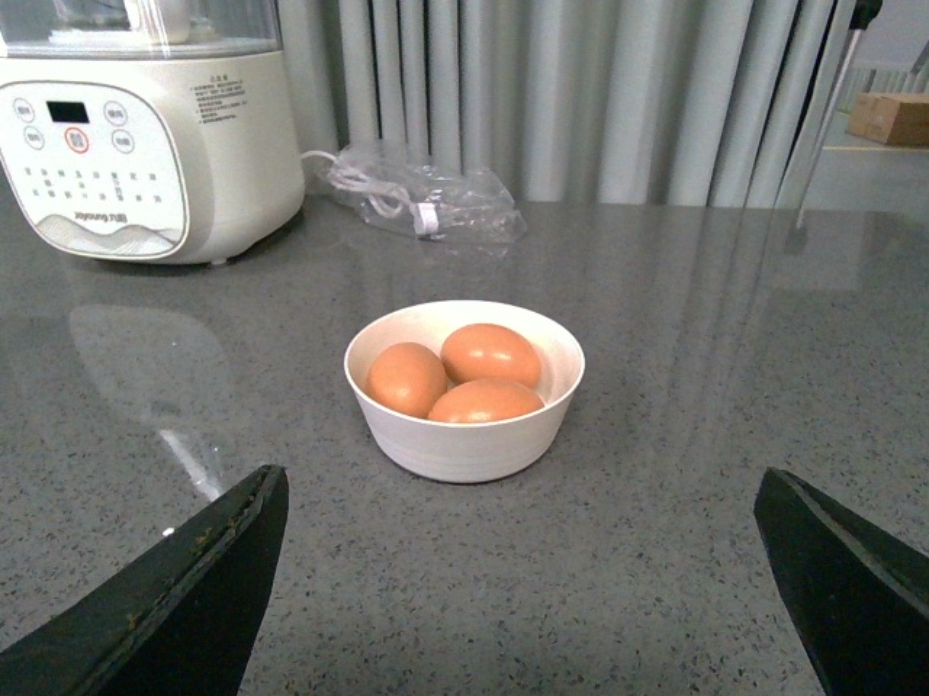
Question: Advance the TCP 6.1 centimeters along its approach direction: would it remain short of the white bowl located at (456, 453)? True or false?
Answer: True.

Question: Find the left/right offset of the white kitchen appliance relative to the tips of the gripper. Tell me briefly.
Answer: 24.3 centimeters to the left, approximately.

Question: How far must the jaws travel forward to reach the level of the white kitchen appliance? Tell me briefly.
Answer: The white kitchen appliance: 36.7 centimeters.

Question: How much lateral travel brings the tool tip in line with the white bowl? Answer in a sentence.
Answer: It comes to 1.2 centimeters to the left.

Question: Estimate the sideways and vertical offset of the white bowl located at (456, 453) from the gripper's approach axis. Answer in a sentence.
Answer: Move 1.2 centimeters to the left and 9.7 centimeters down.

